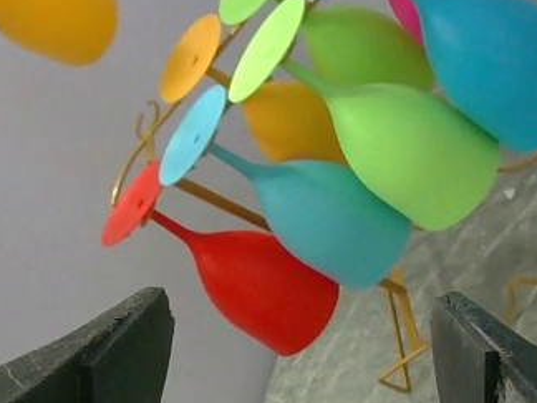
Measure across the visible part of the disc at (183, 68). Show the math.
Physical size ≈ 7.4 cm
Edges: (164, 98), (217, 18)
Size in pixels = √((217 - 164)² + (98 - 18)²) = 96 px
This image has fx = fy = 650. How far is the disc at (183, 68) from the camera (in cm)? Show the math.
Distance = focal length · physical size / size in pixels = 650 · 7.4 / 96 = 50.1 cm
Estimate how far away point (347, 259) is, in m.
0.464
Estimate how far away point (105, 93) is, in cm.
78.1
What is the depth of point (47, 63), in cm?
74.6
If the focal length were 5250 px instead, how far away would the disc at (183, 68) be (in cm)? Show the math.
Distance = focal length · physical size / size in pixels = 5250 · 7.4 / 96 = 404.7 cm
